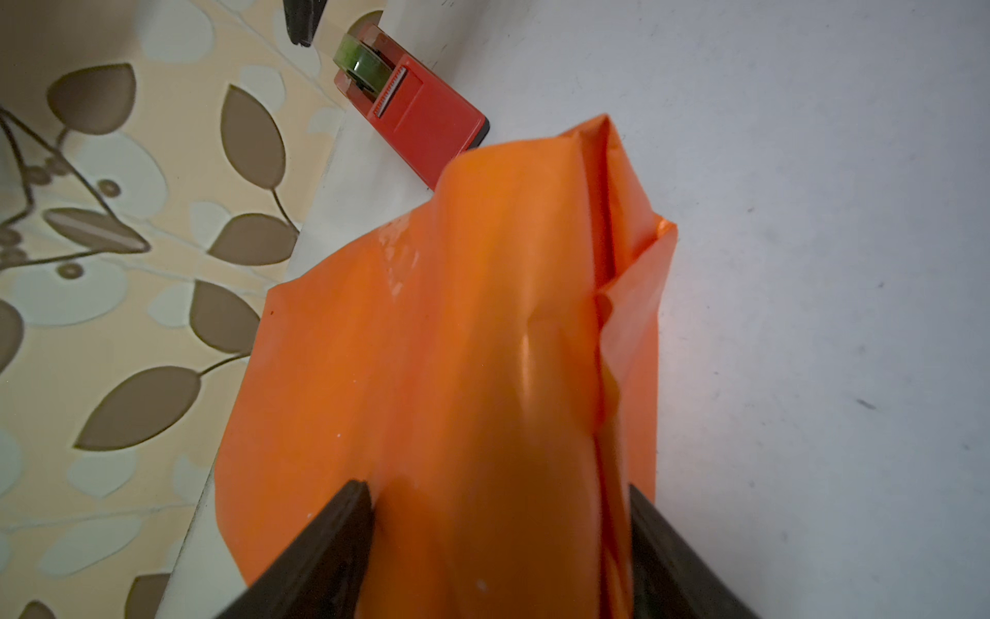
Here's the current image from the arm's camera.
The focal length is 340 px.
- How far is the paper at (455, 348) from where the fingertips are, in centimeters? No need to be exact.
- 5 cm.
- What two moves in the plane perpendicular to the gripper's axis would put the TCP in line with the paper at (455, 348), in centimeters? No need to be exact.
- 1 cm left / 5 cm up.
